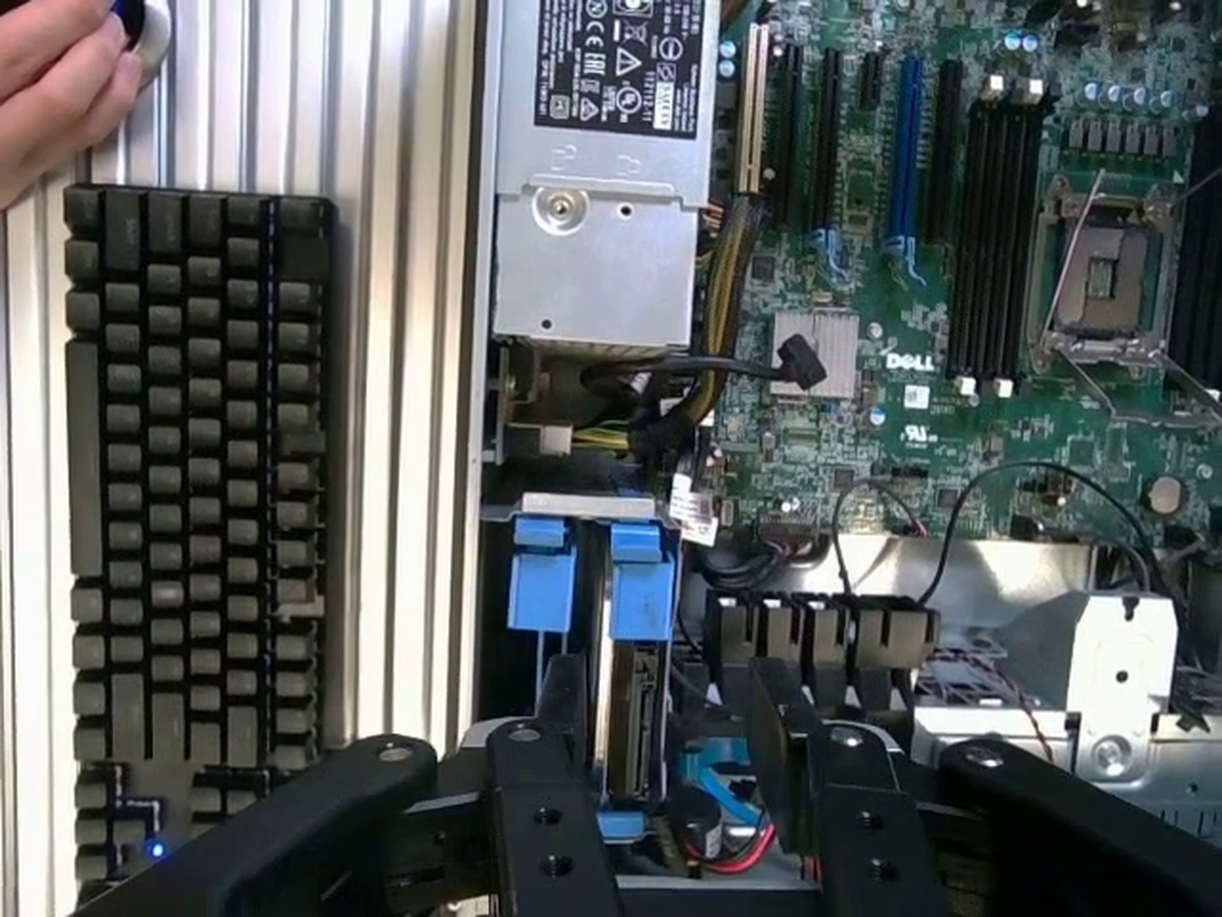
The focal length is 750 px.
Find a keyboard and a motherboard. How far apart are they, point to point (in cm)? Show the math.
Keyboard: at (201, 291), depth: about 35.9 cm
Motherboard: at (990, 247), depth: about 39.1 cm
Gap across the image: about 39.7 cm
Depth gap = 39.1 - 35.9 = 3.2 cm
Straight-line distance = sqrt(gap across the image^2 + depth gap^2) = sqrt(39.7^2 + 3.2^2) = 39.8 cm
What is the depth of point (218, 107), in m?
0.380
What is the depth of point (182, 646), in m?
0.378
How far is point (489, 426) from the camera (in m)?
0.266
